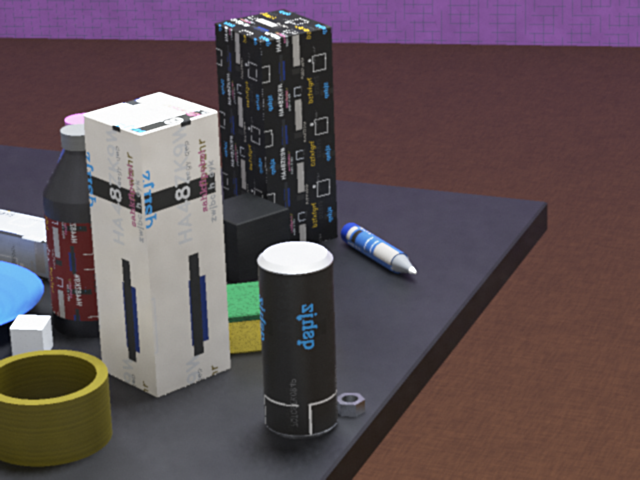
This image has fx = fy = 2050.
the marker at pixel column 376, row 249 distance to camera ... 1.76m
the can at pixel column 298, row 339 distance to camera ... 1.43m
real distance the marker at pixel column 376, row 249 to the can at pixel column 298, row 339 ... 0.34m
